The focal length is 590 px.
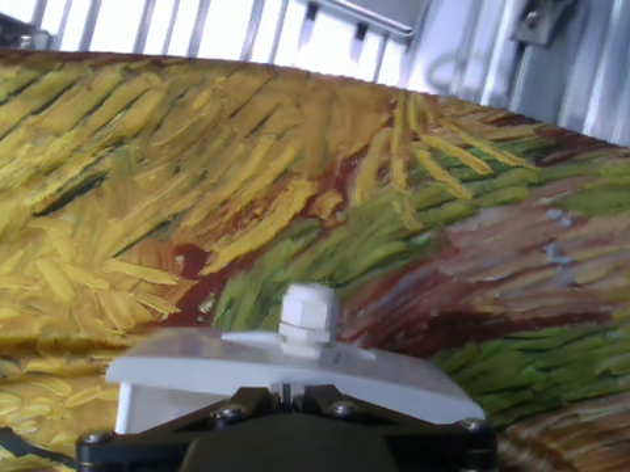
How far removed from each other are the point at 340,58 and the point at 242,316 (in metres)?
0.210

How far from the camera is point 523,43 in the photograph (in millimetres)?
447

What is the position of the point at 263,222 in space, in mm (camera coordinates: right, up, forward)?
(-40, 11, 450)

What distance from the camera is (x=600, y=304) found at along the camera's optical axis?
1.484 feet

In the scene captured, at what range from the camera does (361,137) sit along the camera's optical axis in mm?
446

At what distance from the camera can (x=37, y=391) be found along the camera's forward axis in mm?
444

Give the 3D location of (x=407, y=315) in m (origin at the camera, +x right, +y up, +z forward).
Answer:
(0.070, -0.060, 0.451)

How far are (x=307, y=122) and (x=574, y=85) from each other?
0.200m

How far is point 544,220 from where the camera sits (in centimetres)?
44.9

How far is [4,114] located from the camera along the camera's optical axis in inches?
17.19

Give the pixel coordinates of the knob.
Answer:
(303,319)

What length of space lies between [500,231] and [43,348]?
1.165 ft

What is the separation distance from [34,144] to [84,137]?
0.123ft

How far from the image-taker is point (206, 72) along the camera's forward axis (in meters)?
0.438

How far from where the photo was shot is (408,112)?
1.459 ft
